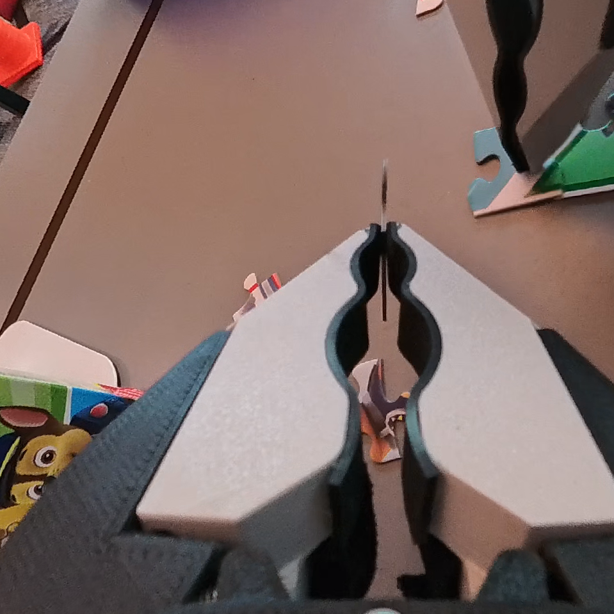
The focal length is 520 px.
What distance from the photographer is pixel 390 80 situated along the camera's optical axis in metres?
0.24

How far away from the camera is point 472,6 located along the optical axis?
0.14 meters

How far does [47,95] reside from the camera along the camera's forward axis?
1.734 feet

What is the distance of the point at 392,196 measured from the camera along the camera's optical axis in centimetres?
22.4

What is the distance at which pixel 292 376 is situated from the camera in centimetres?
8.7

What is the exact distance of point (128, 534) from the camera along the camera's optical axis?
0.07 m

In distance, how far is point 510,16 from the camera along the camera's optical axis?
14.1 centimetres

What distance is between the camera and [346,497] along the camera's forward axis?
0.244 ft

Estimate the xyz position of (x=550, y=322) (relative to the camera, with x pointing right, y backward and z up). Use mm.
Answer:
(84, -164, -5)

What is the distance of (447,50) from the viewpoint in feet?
0.74
